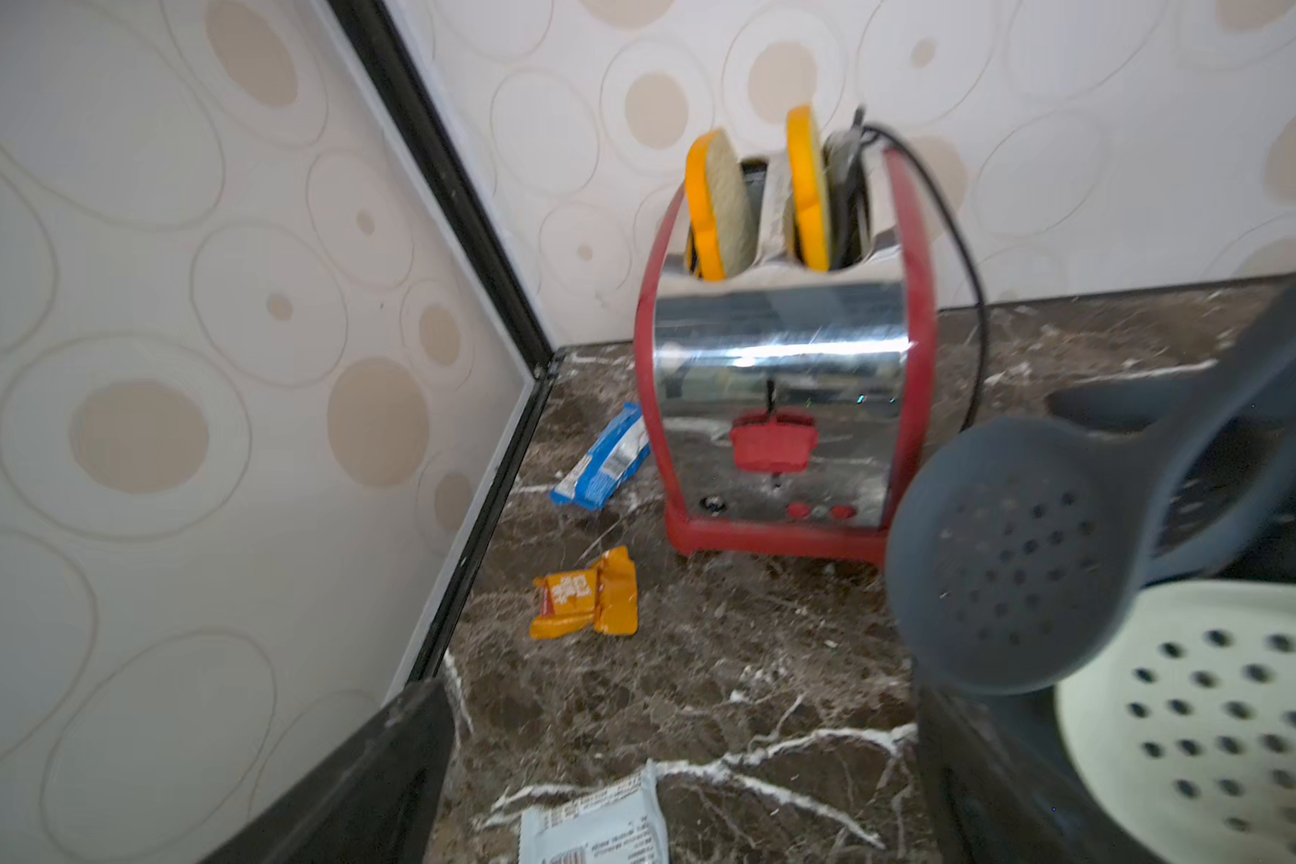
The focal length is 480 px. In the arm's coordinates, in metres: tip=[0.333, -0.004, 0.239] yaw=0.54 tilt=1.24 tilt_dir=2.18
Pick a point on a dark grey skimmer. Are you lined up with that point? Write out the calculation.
Dark grey skimmer: pixel (1018, 559)
Where the gripper would land if lowered vertically: (768, 844)
Offset right in the picture ≈ 0.107 m
Offset up in the picture ≈ 0.057 m
Picture right, in the arm's axes = (cos(yaw), sin(yaw)) = (cos(0.54), sin(0.54)) = (0.858, 0.514)
Picture up, in the arm's axes = (-sin(yaw), cos(yaw)) = (-0.514, 0.858)
Move = offset right × picture right + offset up × picture up = 0.107 × (0.858, 0.514) + 0.057 × (-0.514, 0.858) = (0.063, 0.104) m
New position = tip + move = (0.333, -0.004) + (0.063, 0.104) = (0.396, 0.100) m
Length of the move = √(0.063² + 0.104²) = 0.122 m
Lined up (within 0.02 m)? 0.122 ≥ 0.02, so no
